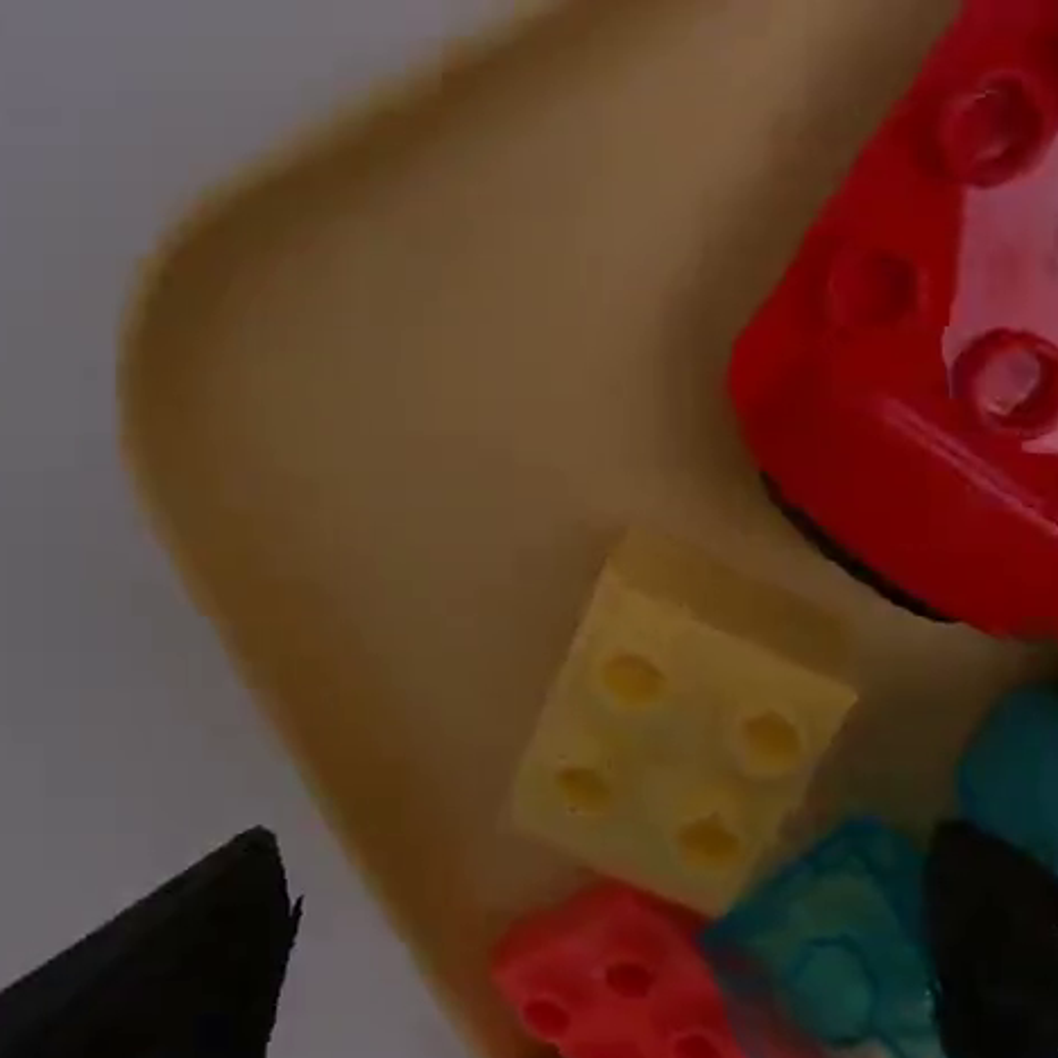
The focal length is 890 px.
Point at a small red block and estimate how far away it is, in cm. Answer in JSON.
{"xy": [619, 986], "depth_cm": 13.3}
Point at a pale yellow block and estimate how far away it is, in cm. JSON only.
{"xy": [664, 726], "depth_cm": 11.0}
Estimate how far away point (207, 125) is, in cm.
11.6
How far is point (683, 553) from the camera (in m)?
0.117
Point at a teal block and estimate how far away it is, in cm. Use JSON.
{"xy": [834, 950], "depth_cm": 12.2}
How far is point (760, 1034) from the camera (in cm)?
12.9
